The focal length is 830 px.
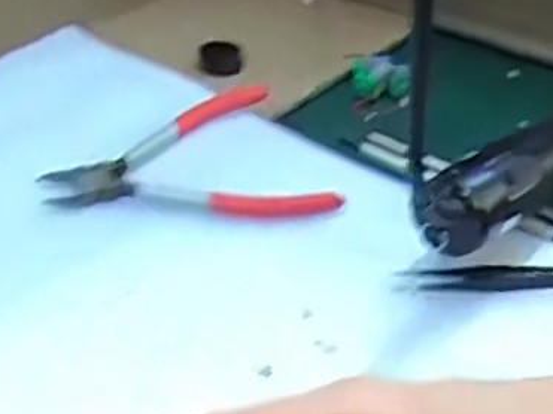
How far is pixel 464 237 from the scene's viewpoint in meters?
0.355

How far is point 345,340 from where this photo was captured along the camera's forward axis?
0.347 m

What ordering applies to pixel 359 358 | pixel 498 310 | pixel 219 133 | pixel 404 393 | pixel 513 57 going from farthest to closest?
1. pixel 513 57
2. pixel 219 133
3. pixel 498 310
4. pixel 359 358
5. pixel 404 393

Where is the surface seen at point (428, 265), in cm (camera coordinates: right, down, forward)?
(7.0, 2.7, 38.3)

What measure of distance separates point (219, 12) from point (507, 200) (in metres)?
0.475

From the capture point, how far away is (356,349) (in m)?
0.344

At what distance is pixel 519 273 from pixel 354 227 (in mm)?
81

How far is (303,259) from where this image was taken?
1.256 ft

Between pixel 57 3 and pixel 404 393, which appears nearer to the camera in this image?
pixel 404 393

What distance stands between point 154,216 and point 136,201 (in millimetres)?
15

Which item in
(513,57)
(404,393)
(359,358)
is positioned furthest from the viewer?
(513,57)

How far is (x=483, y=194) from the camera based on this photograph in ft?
1.155

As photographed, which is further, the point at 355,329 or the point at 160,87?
the point at 160,87

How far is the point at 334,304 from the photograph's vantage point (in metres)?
0.361

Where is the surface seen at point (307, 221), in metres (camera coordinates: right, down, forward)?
(0.016, 0.007, 0.417)

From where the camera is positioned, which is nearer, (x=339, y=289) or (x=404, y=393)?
(x=404, y=393)

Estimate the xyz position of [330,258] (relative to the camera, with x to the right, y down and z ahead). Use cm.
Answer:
(2.5, 2.4, 38.4)

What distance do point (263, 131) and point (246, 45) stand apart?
0.844ft

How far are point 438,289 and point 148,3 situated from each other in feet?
1.800

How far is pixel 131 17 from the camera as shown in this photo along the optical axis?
85.5 cm

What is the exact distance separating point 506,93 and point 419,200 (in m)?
0.240

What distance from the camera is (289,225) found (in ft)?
1.366

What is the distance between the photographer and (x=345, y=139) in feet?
1.622
